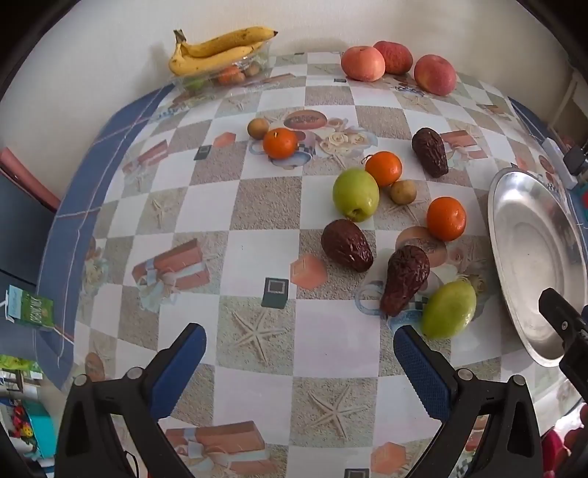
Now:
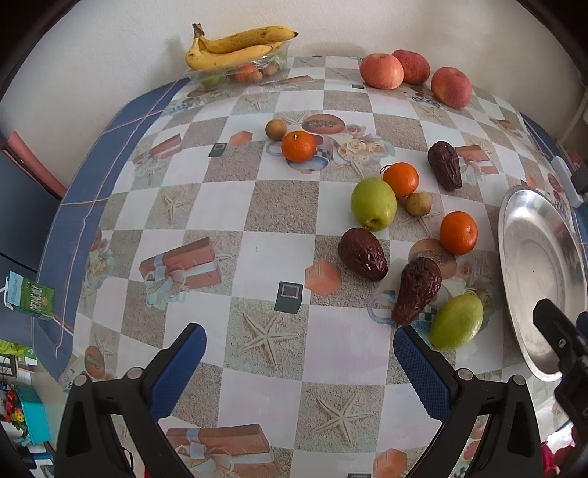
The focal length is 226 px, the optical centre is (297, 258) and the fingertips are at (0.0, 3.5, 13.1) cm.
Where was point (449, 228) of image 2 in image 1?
[436, 214]
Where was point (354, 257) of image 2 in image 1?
[336, 248]
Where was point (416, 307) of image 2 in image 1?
[404, 296]
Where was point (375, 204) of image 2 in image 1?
[356, 194]
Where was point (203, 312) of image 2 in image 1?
[194, 312]
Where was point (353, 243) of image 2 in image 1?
[335, 235]
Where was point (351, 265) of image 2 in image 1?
[335, 257]
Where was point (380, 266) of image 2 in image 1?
[364, 256]
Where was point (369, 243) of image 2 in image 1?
[351, 234]
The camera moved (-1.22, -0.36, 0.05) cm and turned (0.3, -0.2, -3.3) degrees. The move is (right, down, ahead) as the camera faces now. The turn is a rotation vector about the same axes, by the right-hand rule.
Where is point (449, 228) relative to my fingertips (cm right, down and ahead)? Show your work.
Same point in image 1: (436, 214)
Lens distortion: too large to triangulate
Depth ≈ 16.6 cm
Right of the camera ≈ 13.4 cm
Down from the camera ≈ -2.7 cm
Offset = (right, down, depth) − fingertips = (13.4, -2.7, 16.6) − (0.0, 3.5, 13.1) = (13.4, -6.2, 3.5) cm
Between the fingers? no
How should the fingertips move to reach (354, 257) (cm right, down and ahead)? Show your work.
Same point in image 1: (336, 248)
Lens distortion: small
Without the rotation = (336, 248) rotated by (-0.3, 0.2, 3.3) degrees = (337, 251)
Parallax in x = 337 − 354 = -17 px
Pixels from centre = 337 − 297 = 40 px
Depth = (focal length × move right − pixels from centre × move ahead) ÷ parallax = (226 × (-1.22) − 40 × 0.05) ÷ (-17) = (-275.72 − 2) ÷ (-17) = -277.72 ÷ (-17) = 16.3 cm
Right of the camera = (x − centre x) × depth ÷ focal length = (354 − 297) × 16.3 ÷ 226 = 4.1 cm
Down from the camera = (y − centre y) × depth ÷ focal length = (257 − 258) × 16.3 ÷ 226 = -0.1 cm
Offset = (right, down, depth) − fingertips = (4.1, -0.1, 16.3) − (0.0, 3.5, 13.1) = (4.1, -3.6, 3.2) cm
Between the fingers? no
